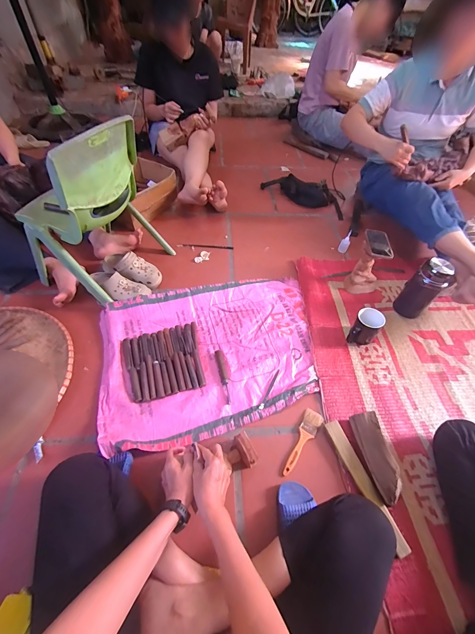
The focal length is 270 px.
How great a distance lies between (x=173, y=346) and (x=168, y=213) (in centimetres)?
77.6

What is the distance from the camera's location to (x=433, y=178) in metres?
1.14

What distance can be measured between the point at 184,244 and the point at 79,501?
92.7 cm

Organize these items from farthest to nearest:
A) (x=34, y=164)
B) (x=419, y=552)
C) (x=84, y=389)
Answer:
(x=34, y=164) → (x=84, y=389) → (x=419, y=552)

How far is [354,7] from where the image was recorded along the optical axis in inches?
60.74

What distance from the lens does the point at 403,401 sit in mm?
796

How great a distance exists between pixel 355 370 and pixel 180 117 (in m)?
1.50

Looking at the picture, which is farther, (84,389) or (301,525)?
(84,389)

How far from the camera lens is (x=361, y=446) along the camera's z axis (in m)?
0.67

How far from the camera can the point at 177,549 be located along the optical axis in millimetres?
549

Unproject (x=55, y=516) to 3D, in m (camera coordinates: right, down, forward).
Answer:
(-0.349, 0.382, 0.524)

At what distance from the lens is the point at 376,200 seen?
50.46 inches

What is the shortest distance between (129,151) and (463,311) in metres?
1.28

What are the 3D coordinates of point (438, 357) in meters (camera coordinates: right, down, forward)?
(0.646, 0.130, 0.878)

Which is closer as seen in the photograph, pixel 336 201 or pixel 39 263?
pixel 39 263

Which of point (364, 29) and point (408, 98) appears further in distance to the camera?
point (364, 29)

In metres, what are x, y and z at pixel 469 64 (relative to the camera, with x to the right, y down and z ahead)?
(0.836, -0.908, 0.985)

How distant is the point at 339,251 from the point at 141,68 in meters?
1.49

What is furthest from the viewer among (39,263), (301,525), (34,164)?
(34,164)

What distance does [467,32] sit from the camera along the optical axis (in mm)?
940

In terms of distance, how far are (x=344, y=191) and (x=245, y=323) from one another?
1.08 metres

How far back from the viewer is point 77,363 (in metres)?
0.81

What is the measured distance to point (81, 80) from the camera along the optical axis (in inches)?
81.44
